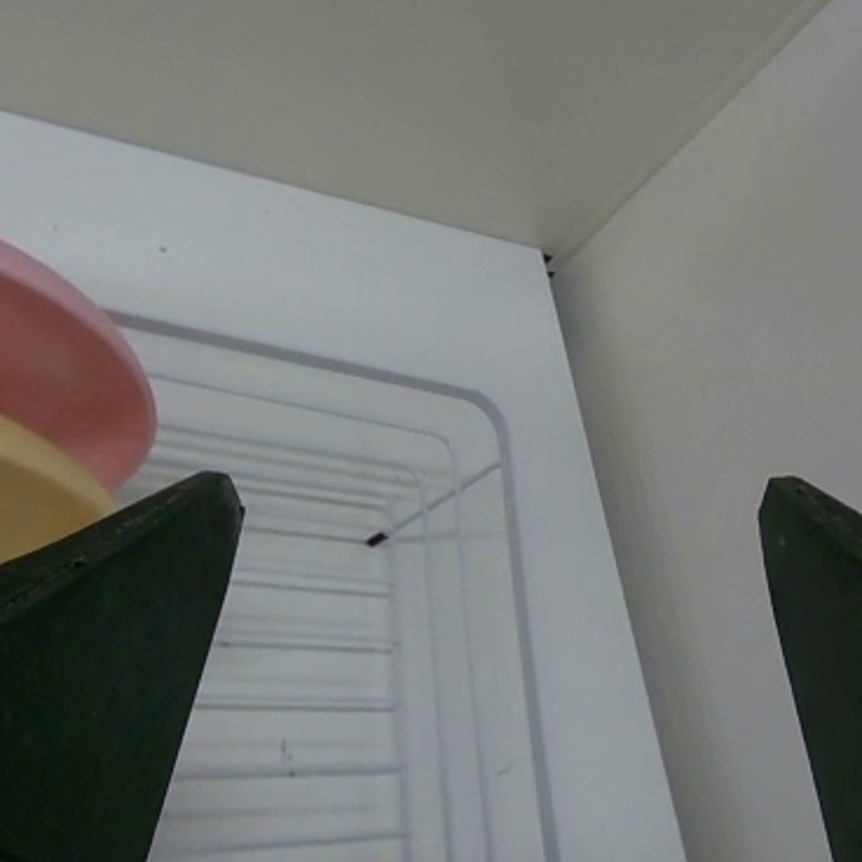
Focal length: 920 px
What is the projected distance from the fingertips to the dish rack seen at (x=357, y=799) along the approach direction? 1.7 in.
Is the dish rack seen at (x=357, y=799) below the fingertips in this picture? Yes.
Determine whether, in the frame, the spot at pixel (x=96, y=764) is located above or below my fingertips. The spot at pixel (x=96, y=764) appears below the fingertips in the frame.
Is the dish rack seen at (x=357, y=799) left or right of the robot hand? Left for the dish rack seen at (x=357, y=799).
